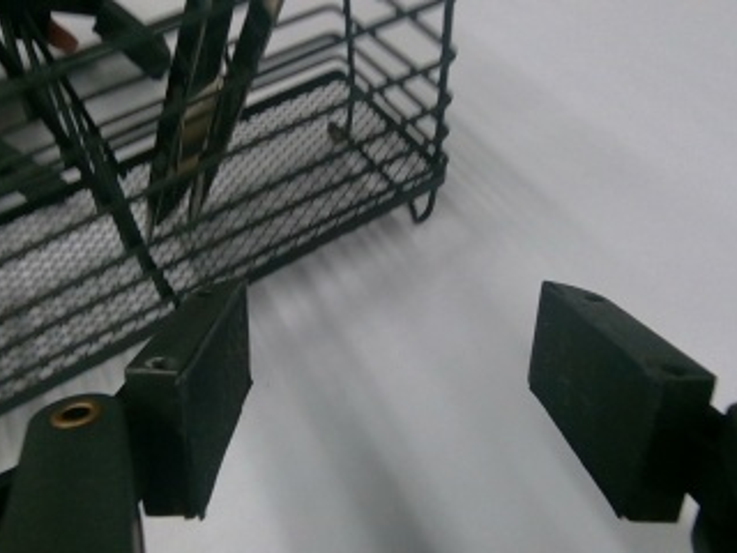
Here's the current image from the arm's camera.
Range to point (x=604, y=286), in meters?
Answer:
0.189 metres.
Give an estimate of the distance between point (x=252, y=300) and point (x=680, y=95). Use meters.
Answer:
0.218 metres.
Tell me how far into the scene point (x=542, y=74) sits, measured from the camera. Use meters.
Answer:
0.255 metres.
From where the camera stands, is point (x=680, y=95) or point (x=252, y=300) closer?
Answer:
Point (x=252, y=300).
